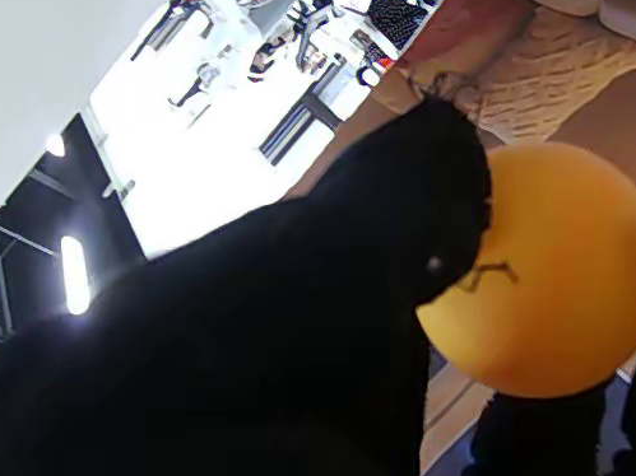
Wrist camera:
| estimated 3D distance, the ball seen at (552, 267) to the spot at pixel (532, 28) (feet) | 3 |
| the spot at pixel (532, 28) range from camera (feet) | 3 |
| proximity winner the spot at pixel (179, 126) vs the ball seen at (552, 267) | ball seen at (552, 267) |
